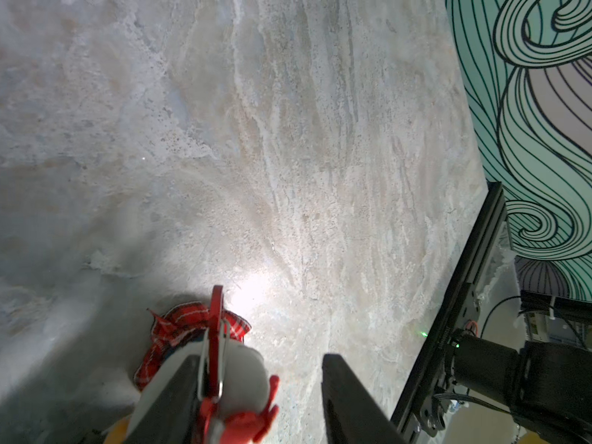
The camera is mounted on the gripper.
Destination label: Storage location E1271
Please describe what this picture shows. The picture shows a pale, marbled surface with a white and red object and some red plaid fabric near the dark tips of a gripper, while black equipment and a green swirling pattern appear on the right.
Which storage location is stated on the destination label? The stated storage location is E1271.
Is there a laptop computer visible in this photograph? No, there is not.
To get the tool pointing straight at the spot at pixel (x=215, y=327), which way do I go and by how much? Report lengths in m. Answer in a sentence. It needs 0.017m left and 0.016m up.
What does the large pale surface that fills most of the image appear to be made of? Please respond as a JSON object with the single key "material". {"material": "stone or a stone-effect material"}
